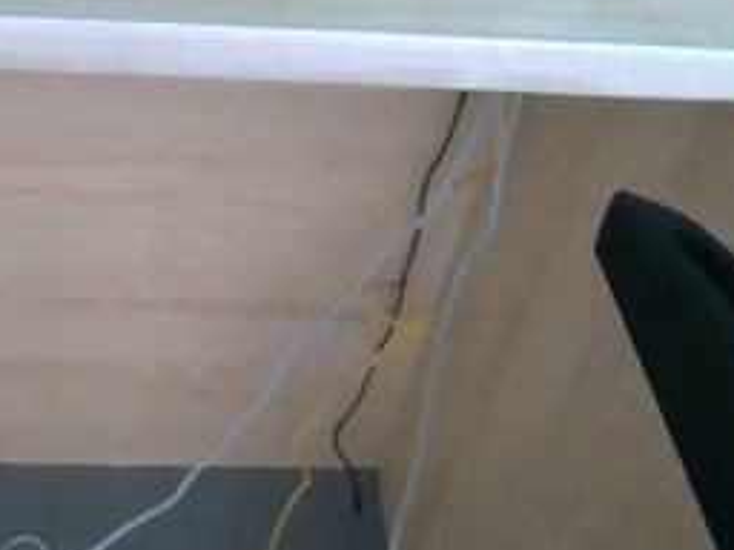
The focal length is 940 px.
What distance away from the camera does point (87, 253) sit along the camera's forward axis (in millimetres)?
943

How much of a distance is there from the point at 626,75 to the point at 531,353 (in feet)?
1.85

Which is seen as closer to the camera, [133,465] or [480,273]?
[480,273]

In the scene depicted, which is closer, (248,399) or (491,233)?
(491,233)

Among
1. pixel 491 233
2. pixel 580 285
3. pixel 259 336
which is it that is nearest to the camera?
pixel 580 285

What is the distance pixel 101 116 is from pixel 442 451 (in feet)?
1.64

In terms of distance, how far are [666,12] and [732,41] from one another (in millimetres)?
23

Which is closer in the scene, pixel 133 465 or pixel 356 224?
pixel 356 224

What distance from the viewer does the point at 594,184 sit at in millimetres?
759

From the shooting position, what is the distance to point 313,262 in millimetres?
1002

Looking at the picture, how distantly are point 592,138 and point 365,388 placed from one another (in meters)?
0.48

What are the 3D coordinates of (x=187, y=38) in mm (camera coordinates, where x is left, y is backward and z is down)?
(53, -274, -70)

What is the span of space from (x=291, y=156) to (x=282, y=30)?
0.62 meters

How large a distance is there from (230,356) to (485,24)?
32.45 inches

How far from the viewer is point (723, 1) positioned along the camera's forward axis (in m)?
0.34

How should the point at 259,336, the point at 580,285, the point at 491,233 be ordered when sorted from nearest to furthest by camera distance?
the point at 580,285 → the point at 491,233 → the point at 259,336

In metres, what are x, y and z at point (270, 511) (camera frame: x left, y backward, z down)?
(0.122, -1.196, 0.298)

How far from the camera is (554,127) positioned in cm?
81.3

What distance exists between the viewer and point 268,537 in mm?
1177

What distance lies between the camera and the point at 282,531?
118.3cm

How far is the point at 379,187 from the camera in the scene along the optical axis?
3.103ft

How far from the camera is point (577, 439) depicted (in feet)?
2.57

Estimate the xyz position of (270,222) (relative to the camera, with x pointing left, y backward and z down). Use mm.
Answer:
(97, -955, -53)
